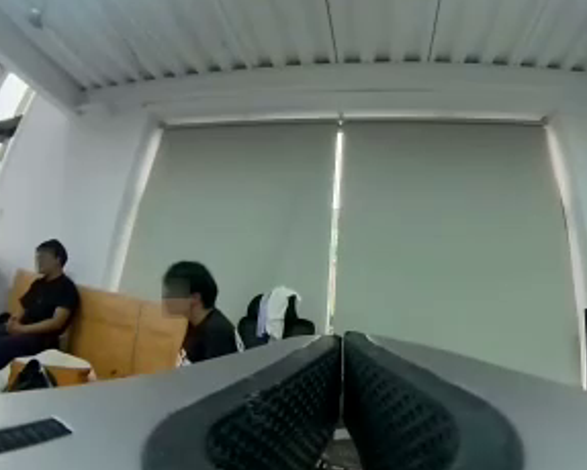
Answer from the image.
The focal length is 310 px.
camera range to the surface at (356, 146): 256.9 centimeters
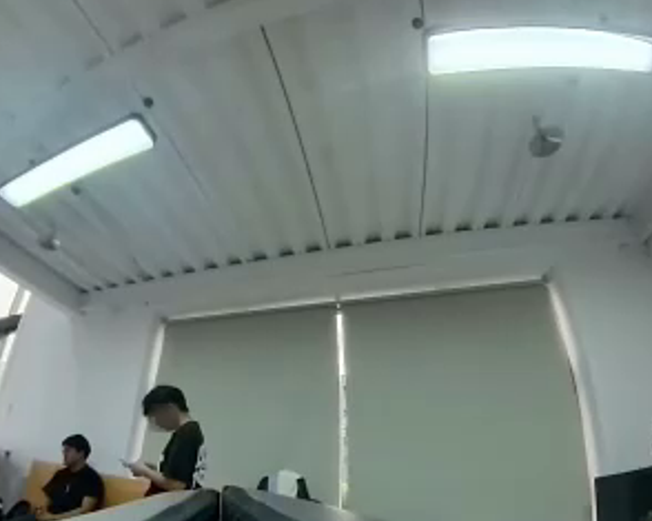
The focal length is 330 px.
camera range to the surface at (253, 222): 281.9 centimeters
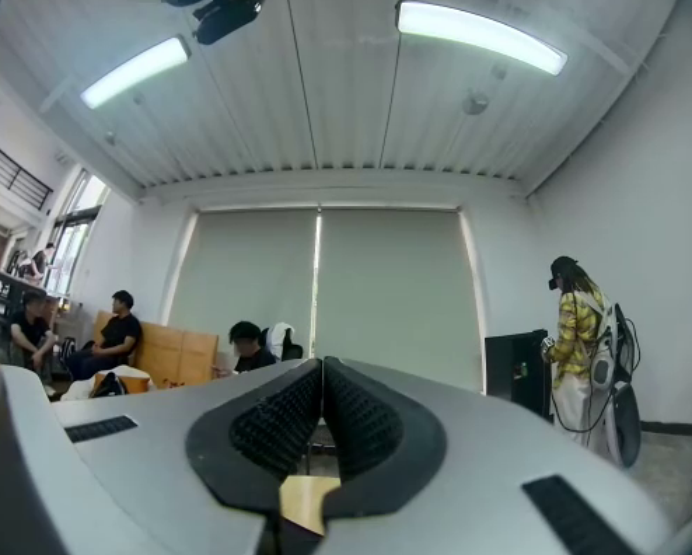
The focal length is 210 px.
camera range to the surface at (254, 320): 237.4 centimeters
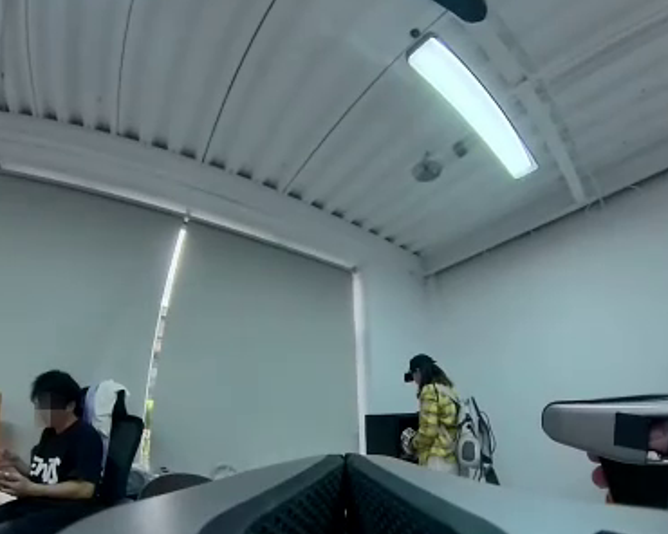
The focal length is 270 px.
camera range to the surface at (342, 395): 257.1 centimeters
